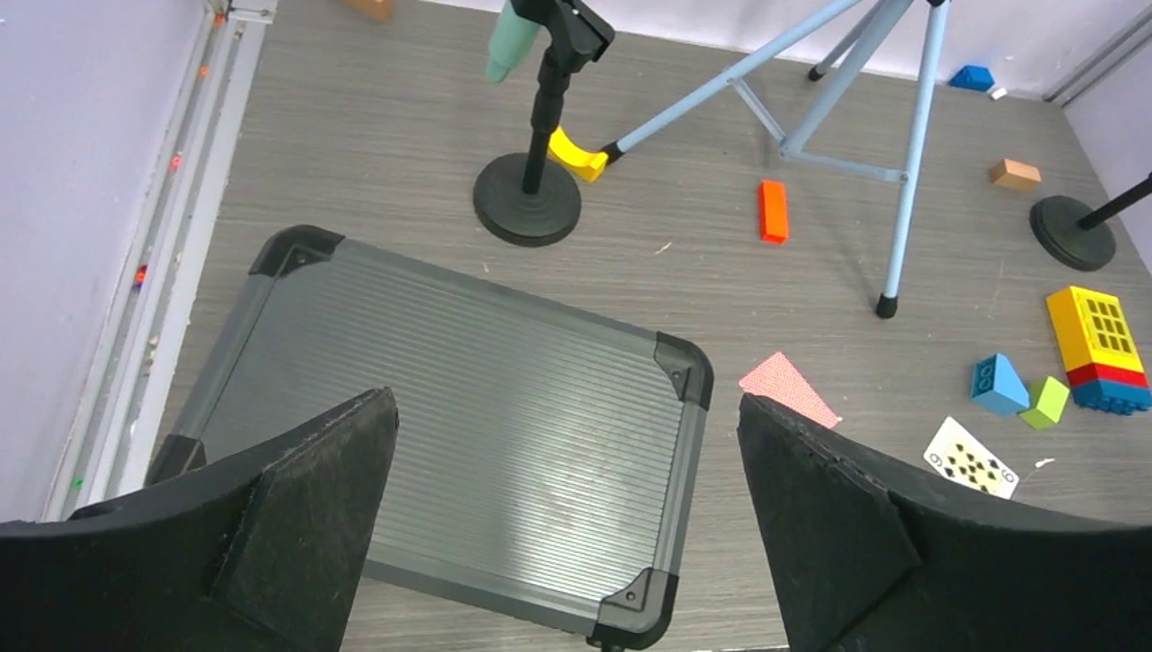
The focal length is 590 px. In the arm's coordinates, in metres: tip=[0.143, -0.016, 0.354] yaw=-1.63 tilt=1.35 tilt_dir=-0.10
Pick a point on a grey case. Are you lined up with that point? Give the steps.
Grey case: pixel (553, 397)
Spot straight below the gripper: (491, 533)
Gap right in the image ~ 0.036 m
Gap up in the image ~ 0.087 m
Image right, in the arm's axes = (cos(yaw), sin(yaw)) = (cos(-1.63), sin(-1.63)) = (-0.059, -0.998)
Image up, in the arm's axes = (-sin(yaw), cos(yaw)) = (0.998, -0.059)
Move = gap right * image right + gap up * image up = 0.036 * (-0.059, -0.998) + 0.087 * (0.998, -0.059) = (0.085, -0.041) m
Goal = tip + move = (0.143, -0.016) + (0.085, -0.041) = (0.228, -0.057) m
Distance to move = sqrt(0.085**2 + (-0.041)**2) = 0.094 m
Lined up (within 0.02 m)? 0.094 >= 0.02, so no
